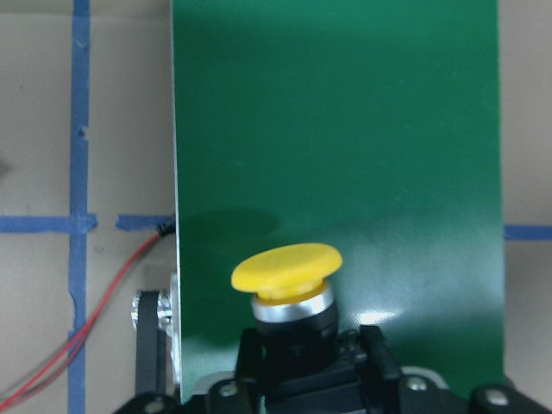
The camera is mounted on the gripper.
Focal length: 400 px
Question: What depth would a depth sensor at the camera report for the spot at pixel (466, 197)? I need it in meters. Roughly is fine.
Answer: 0.18 metres

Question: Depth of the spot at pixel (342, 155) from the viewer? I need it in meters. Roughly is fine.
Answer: 0.17 metres

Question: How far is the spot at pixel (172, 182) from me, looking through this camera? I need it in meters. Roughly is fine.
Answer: 0.24 metres

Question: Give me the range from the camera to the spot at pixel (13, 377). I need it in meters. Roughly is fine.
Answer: 0.23 metres

